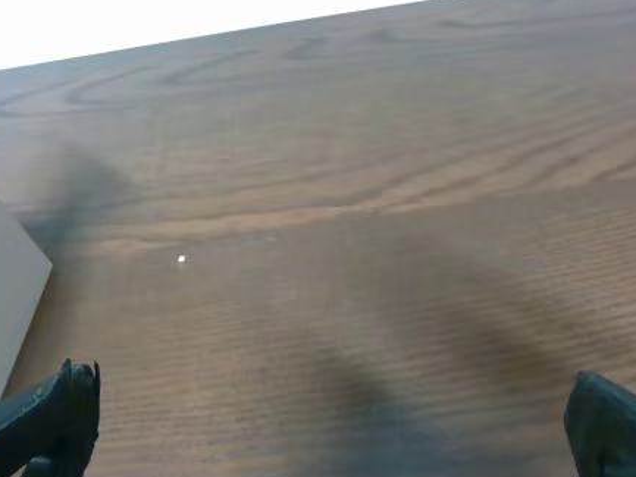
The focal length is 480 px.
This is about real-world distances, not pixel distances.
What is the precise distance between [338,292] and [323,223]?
5.9 centimetres

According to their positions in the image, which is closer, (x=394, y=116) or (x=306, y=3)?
(x=394, y=116)

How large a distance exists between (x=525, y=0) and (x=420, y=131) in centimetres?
27.0

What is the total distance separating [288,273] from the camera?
0.295 metres

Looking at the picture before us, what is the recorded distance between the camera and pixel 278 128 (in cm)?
40.7

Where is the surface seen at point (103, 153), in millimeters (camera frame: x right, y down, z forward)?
(-186, -74, 417)

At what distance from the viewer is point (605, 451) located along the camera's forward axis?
80 mm

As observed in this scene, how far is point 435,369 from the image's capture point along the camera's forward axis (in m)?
0.238

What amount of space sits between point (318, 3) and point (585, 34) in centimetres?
28.5

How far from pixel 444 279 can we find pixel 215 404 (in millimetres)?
142

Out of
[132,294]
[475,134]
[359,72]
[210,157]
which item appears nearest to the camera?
[132,294]

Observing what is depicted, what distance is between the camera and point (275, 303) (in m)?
0.281

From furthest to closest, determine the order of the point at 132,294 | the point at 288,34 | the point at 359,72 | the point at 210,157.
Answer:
the point at 288,34 → the point at 359,72 → the point at 210,157 → the point at 132,294

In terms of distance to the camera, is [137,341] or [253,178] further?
[253,178]

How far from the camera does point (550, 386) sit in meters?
0.223

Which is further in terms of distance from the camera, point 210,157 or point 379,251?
point 210,157

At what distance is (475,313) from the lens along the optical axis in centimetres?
25.6

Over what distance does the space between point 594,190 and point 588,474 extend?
0.876ft

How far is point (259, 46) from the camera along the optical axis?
52.2cm

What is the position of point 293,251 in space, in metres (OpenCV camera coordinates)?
(-0.016, 0.008, 0.306)

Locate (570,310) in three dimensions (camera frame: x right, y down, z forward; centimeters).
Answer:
(13.4, 3.8, 24.9)

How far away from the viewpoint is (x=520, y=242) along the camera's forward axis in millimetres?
285

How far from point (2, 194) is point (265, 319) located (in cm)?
27.2
